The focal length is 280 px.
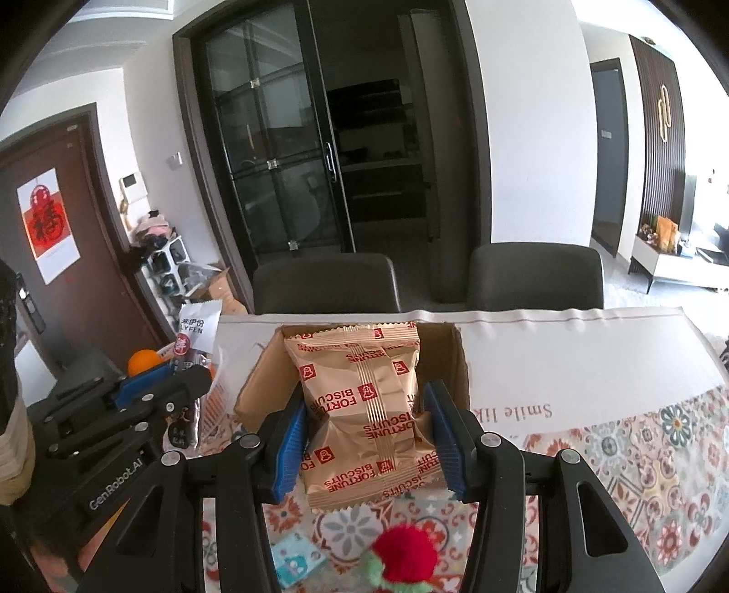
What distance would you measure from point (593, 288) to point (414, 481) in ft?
2.285

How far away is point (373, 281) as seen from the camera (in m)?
0.608

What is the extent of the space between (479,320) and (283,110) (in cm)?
138.6

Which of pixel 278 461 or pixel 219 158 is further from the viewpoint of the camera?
pixel 219 158

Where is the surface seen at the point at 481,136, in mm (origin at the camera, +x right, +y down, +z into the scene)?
(492, -775, 978)

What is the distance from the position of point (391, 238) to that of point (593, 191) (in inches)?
82.69

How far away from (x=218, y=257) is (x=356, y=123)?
7.767ft

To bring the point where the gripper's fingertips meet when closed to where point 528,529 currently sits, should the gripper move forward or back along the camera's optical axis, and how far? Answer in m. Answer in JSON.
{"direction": "forward", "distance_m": 0.088}

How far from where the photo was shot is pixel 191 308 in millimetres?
157

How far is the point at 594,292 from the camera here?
523mm

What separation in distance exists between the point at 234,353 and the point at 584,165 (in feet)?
5.250

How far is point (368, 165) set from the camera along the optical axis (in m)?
2.847

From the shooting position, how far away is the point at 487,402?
387mm

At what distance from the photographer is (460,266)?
163.1 cm

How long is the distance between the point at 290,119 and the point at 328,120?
21.2 centimetres

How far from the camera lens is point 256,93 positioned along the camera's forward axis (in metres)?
1.065

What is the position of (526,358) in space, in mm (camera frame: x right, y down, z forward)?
(280, 78, 440)

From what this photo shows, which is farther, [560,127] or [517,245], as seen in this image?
[560,127]

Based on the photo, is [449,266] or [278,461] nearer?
[278,461]

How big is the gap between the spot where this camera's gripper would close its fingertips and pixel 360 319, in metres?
0.479

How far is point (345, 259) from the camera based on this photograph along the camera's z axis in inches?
24.24

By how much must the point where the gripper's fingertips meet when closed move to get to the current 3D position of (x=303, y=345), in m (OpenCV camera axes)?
(-0.028, -0.024, -0.017)

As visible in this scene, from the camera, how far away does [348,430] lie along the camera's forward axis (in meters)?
0.091

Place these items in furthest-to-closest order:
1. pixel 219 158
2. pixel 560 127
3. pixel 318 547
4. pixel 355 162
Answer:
pixel 355 162 > pixel 219 158 > pixel 560 127 > pixel 318 547

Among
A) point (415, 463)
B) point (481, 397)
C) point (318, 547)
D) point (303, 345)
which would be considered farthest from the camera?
point (481, 397)

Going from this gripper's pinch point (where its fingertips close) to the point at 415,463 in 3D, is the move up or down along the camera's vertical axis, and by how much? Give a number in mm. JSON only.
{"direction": "down", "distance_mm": 19}

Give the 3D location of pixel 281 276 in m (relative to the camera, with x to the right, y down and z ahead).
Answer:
(-0.212, -0.092, 0.656)
